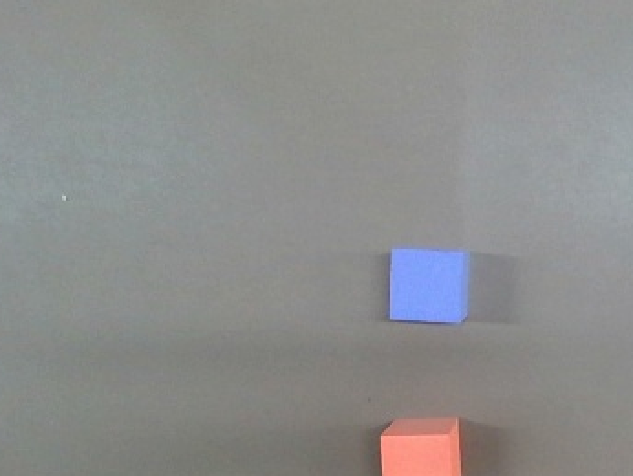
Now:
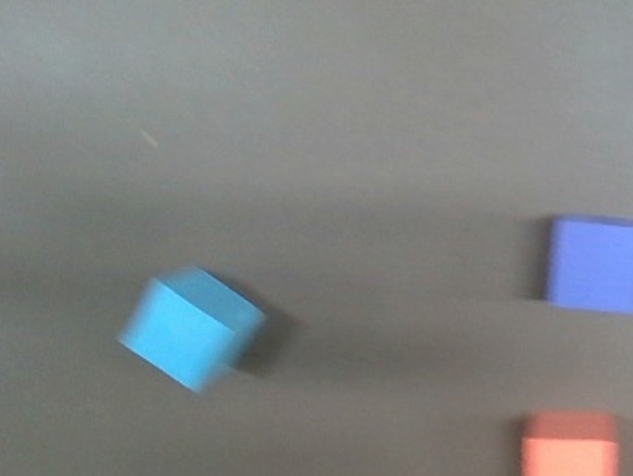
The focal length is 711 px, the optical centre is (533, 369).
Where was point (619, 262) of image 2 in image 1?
[443, 280]
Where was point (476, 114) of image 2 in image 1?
[333, 169]
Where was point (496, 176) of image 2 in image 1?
[352, 219]
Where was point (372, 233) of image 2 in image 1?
[252, 269]
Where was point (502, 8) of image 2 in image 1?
[349, 86]
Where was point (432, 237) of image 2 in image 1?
[302, 270]
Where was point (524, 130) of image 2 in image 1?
[372, 181]
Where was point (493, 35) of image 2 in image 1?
[343, 108]
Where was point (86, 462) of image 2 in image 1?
out of view
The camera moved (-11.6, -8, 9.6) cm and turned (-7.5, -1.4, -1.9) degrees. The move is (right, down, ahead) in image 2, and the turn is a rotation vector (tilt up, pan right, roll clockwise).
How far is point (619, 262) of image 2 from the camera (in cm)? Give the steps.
Same point in image 1: (443, 280)
Lens distortion: small
Without the rotation = (443, 280) rotated by (7.5, 1.4, 1.9) degrees = (463, 181)
Parallax in x = 463 - 619 = -156 px
Pixels from centre = 463 - 533 = -70 px
Depth = (focal length * move right - pixels from centre * move ahead) / parallax = (711 * (-11.6) - (-70) * 9.6) / (-156) = (-8247.6 - (-672)) / (-156) = -7575.6 / (-156) = 48.6 cm
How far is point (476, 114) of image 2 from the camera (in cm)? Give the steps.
Same point in image 1: (333, 169)
Lens distortion: small
Without the rotation = (333, 169) rotated by (7.5, 1.4, 1.9) degrees = (351, 59)
Parallax in x = 351 - 476 = -125 px
Pixels from centre = 351 - 533 = -182 px
Depth = (focal length * move right - pixels from centre * move ahead) / parallax = (711 * (-11.6) - (-182) * 9.6) / (-125) = (-8247.6 - (-1747.2)) / (-125) = -6500.4 / (-125) = 52.0 cm
